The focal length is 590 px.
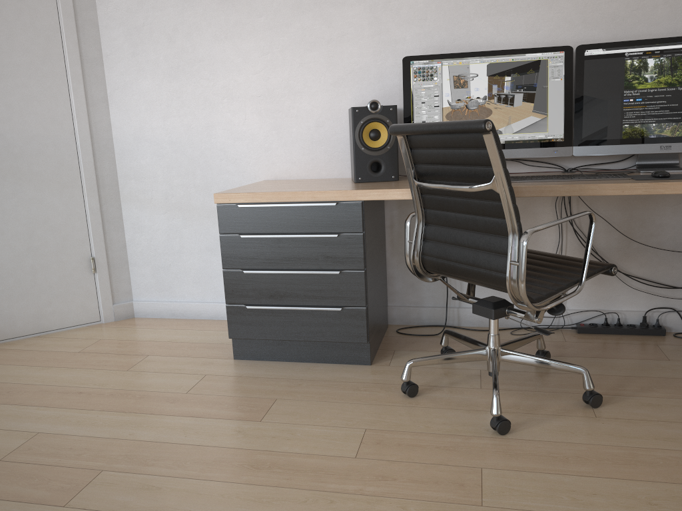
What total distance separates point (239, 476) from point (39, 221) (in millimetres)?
1970

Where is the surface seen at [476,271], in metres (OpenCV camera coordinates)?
(0.45, 0.05, 1.98)

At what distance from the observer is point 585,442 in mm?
1825

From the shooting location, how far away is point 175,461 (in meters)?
1.83

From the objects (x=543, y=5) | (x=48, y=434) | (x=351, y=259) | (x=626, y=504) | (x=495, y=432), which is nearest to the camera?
(x=626, y=504)

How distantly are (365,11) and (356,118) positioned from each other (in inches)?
22.3

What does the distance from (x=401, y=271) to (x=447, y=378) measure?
0.75 metres

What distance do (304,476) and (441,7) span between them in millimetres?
2068

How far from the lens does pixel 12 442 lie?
1996mm

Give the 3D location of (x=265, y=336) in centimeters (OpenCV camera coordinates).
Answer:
(-32, 35, 253)

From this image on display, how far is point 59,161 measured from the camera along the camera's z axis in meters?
3.03

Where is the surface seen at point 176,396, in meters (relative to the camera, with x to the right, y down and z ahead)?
(-0.64, 0.55, 2.29)

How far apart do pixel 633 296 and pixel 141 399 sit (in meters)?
2.20

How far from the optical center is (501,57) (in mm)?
2526

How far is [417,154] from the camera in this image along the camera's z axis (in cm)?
206

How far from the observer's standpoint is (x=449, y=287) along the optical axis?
7.52 ft

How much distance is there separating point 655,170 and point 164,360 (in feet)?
7.41

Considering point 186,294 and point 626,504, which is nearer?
point 626,504

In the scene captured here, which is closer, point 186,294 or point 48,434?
point 48,434

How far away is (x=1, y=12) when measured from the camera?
280cm

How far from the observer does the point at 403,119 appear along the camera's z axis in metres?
2.79

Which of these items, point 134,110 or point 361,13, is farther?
point 134,110

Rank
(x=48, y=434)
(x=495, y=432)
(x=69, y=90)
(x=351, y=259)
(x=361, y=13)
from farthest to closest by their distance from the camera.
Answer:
(x=69, y=90), (x=361, y=13), (x=351, y=259), (x=48, y=434), (x=495, y=432)
